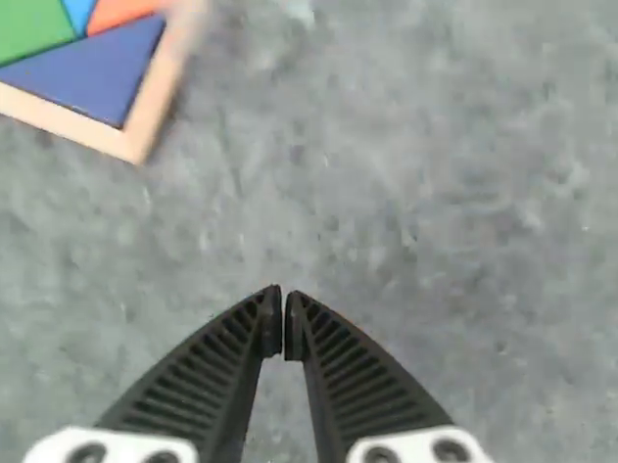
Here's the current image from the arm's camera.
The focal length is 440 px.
<question>Which of these is closer to the viewer: point (367,364) or point (97,150)?</question>
<answer>point (367,364)</answer>
<question>Point (165,110) — depth? Use mm.</question>
<answer>169</answer>
<question>Estimate the camera's range to point (191,115). Use mm.</question>
<answer>176</answer>
<question>Compare the depth of point (26,189) and point (488,116). Which is farther?</question>
<answer>point (488,116)</answer>
<question>Depth to point (226,280), please. Use mm.</question>
<answer>177</answer>
<question>Length of the straight line joining point (226,280) and point (488,116)? Use mm.</question>
<answer>134</answer>
